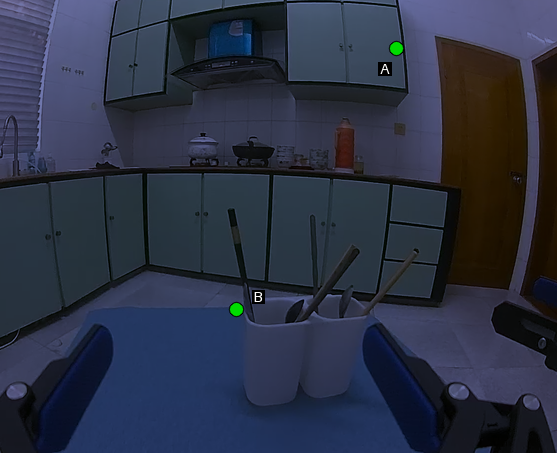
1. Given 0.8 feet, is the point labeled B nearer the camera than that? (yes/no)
No.
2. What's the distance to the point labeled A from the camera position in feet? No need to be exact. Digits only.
5
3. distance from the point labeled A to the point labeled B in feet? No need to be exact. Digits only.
6
